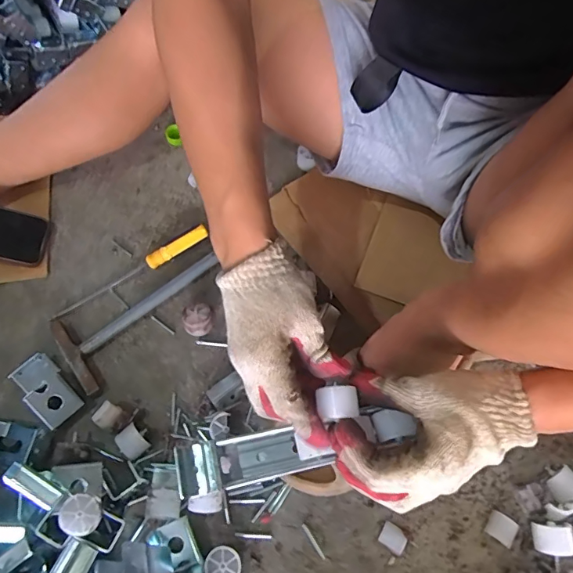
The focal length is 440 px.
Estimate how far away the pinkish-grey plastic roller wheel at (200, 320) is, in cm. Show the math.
Edges: (198, 303), (198, 338)
Actual size across the line of sight ≈ 4.3 cm
Size in pixels = 338 − 303 = 35 px
Depth = focal length × actual size / size in pixels = 440 × 4.3 / 35 = 54.1 cm
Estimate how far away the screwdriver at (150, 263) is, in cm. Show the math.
Edges: (52, 321), (207, 229)
Actual size across the line of sight ≈ 23.0 cm
Size in pixels = √((207 − 52)² + (321 − 229)²) = 180 px
Depth = focal length × actual size / size in pixels = 440 × 23.0 / 180 = 56.2 cm
